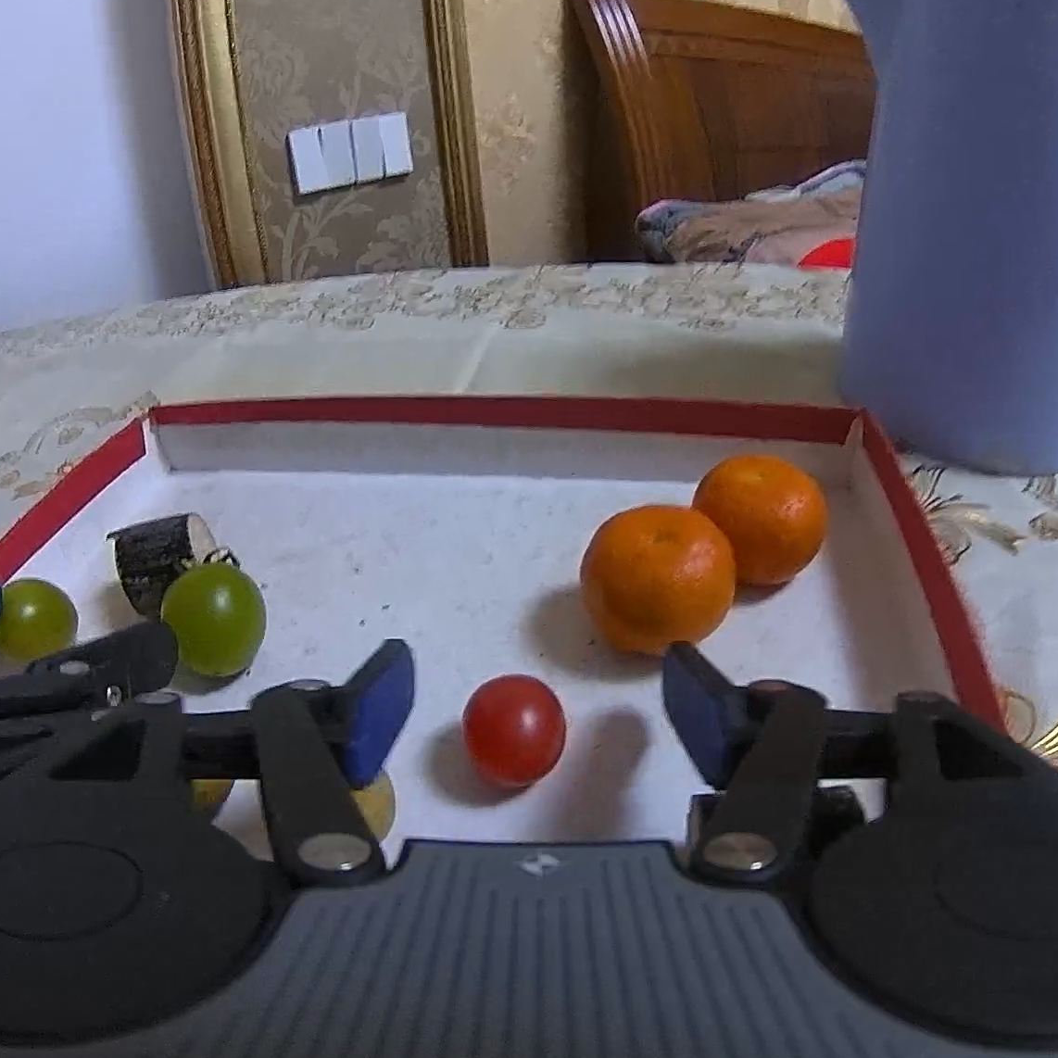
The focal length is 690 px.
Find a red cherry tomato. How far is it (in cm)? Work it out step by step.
Location: (513, 730)
Edges: (467, 753), (563, 709)
Apparent size = √((563 − 467)² + (753 − 709)²) = 106 px
True size ≈ 2.5 cm
Depth = focal length × true size ÷ apparent size = 690 × 2.5 ÷ 106 = 16.3 cm
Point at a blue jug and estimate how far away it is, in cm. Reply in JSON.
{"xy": [993, 214], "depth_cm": 22.6}
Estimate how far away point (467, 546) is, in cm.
24.5
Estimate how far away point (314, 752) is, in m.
0.075
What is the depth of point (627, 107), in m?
1.011
